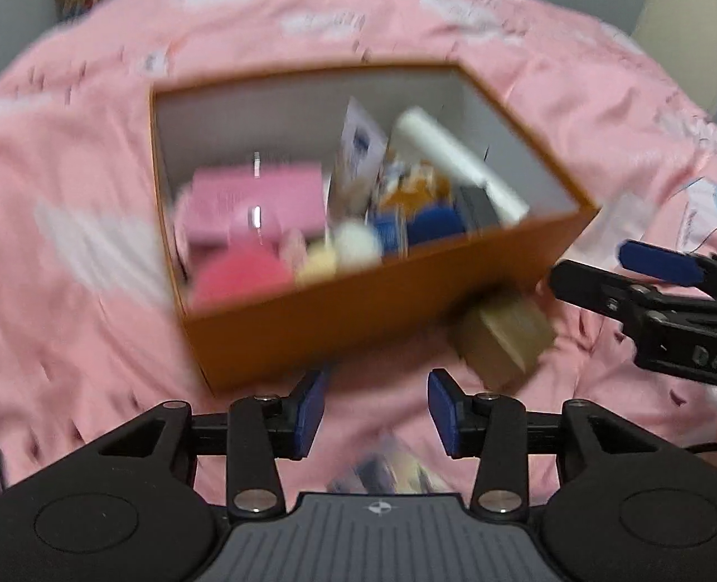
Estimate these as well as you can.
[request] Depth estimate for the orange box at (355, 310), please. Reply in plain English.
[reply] Seen from the camera, the orange box at (355, 310) lies at a depth of 230 mm.
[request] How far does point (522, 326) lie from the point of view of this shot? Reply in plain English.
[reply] By my estimate, point (522, 326) is 287 mm from the camera.
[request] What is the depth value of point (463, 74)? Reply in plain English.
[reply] The camera's distance to point (463, 74) comes out to 366 mm.
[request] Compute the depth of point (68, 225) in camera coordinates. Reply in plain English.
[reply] By my estimate, point (68, 225) is 289 mm from the camera.
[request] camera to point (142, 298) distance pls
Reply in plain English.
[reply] The range from the camera to point (142, 298) is 284 mm.
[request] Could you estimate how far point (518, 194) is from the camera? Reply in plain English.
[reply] Point (518, 194) appears at a camera distance of 351 mm.
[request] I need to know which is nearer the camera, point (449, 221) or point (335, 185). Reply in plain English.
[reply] Of the two, point (449, 221) and point (335, 185), the one nearest the camera is point (449, 221).
